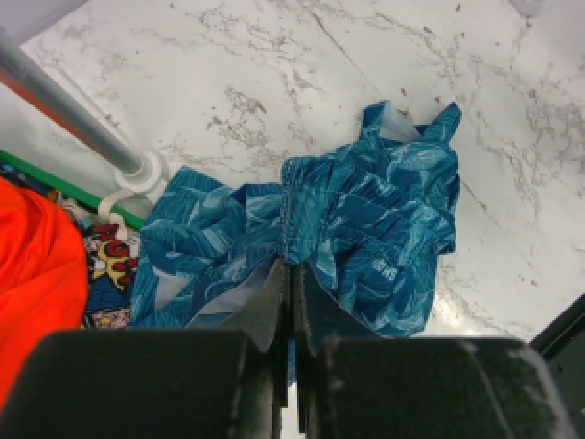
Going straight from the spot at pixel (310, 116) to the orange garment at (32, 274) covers 349 mm.
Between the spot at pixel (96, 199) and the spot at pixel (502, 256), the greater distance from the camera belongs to the spot at pixel (502, 256).
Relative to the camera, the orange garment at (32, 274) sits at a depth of 335 mm.
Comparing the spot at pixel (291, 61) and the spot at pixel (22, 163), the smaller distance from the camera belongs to the spot at pixel (22, 163).
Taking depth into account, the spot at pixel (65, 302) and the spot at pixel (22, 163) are 167 mm apart.
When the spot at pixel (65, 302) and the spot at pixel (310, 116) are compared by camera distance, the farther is the spot at pixel (310, 116).
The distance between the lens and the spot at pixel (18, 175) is 377 mm.
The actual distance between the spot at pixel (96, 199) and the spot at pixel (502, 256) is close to 476 mm.
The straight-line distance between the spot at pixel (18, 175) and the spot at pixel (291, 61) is 345 mm.
